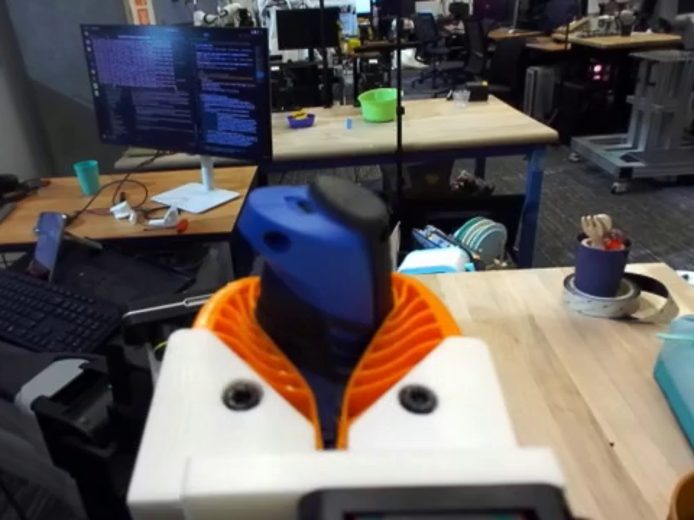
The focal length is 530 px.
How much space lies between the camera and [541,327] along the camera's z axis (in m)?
0.774

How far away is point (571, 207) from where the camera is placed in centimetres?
328.0

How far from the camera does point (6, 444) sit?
424mm

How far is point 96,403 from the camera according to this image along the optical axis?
0.376 m

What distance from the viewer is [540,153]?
216.4cm

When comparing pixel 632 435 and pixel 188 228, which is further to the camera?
pixel 188 228

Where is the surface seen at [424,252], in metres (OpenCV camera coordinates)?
(0.150, -0.016, 1.051)

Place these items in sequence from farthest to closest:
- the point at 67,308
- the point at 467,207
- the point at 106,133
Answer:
the point at 467,207 > the point at 106,133 > the point at 67,308

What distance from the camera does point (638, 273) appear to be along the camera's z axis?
89.2 cm

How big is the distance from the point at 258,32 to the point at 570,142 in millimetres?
3729

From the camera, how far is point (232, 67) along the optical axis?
1418 mm

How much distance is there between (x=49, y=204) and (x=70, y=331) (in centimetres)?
103.6

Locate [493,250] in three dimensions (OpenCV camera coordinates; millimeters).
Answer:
(317, -21, 1173)

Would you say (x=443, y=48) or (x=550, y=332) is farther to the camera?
(x=443, y=48)

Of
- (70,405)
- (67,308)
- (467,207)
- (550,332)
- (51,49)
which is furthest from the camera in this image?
(51,49)

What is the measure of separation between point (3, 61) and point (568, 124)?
404.1 centimetres

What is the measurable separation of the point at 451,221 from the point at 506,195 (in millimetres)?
267

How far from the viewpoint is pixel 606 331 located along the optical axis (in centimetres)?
75.8

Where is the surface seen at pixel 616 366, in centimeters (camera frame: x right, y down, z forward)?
(33.9, 13.4, 69.2)

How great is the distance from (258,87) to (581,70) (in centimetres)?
382.3

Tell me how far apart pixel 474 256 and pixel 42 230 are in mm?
905

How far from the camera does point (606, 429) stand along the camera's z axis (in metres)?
0.599
